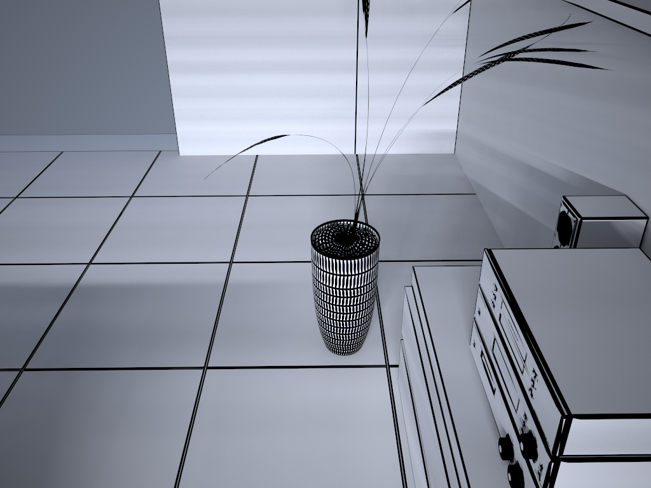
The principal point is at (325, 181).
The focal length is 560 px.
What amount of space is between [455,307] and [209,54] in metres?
2.21

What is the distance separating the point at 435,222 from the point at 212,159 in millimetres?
1403

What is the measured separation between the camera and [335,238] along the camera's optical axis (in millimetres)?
1764

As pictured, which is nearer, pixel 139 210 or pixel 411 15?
pixel 139 210

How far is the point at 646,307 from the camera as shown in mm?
1003

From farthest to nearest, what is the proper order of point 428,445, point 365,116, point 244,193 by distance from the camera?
point 365,116, point 244,193, point 428,445

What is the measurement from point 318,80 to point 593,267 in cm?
229

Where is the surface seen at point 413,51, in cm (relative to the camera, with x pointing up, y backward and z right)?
(73, -312, 49)

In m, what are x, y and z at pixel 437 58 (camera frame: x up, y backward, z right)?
(0.69, -3.14, 0.63)

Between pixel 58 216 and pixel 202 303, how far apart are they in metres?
1.07

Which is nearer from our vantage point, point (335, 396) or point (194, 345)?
point (335, 396)

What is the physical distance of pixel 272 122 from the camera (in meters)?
3.31

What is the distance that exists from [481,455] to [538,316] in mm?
296

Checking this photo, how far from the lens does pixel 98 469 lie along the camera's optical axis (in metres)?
1.52

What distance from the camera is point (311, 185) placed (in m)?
3.03

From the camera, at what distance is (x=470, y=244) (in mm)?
2506

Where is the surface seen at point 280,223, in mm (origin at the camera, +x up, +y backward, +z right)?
(-202, -2675, -214)

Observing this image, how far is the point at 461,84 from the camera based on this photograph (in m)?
3.21

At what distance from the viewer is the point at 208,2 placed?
3.00 metres

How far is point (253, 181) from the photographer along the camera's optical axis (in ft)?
10.1

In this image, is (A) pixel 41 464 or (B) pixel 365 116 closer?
(A) pixel 41 464

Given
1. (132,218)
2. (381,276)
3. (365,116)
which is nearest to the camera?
(381,276)

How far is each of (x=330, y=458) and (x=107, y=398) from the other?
0.72 m
